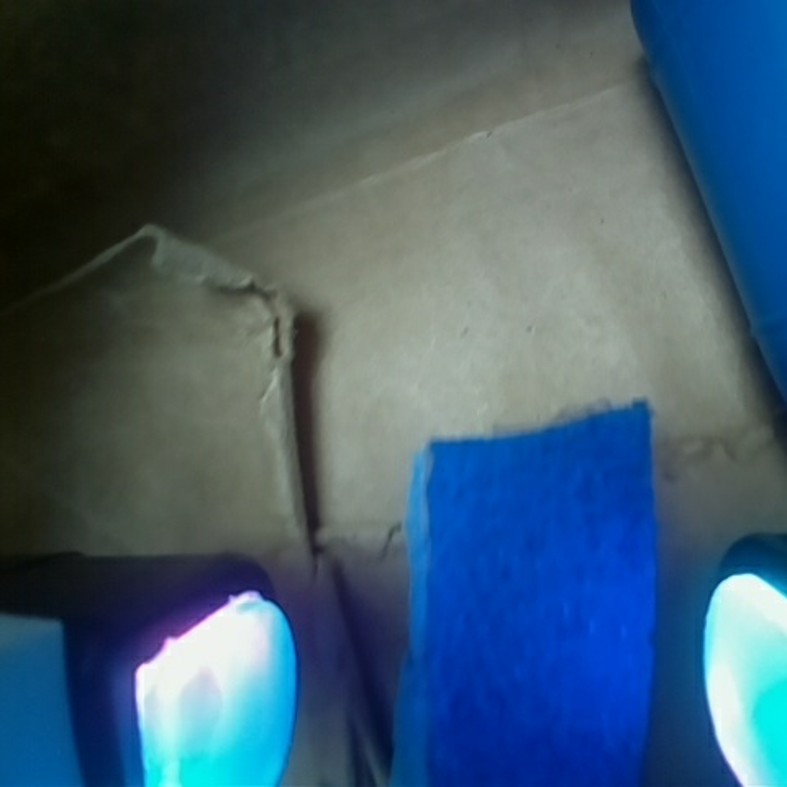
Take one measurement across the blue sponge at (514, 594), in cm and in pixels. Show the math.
Physical size: about 2.9 cm
Edge pixels: (410, 594), (656, 594)
Size in the image = 656 - 410 = 246 px
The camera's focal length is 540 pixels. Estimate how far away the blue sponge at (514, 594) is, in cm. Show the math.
Distance = focal length * physical size / size in the image = 540 * 2.9 / 246 = 6.4 cm
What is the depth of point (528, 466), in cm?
6.3
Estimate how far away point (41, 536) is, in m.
0.095
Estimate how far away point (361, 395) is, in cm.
9.0
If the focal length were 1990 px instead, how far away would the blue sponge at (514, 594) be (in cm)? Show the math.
Distance = focal length * physical size / size in the image = 1990 * 2.9 / 246 = 23.5 cm
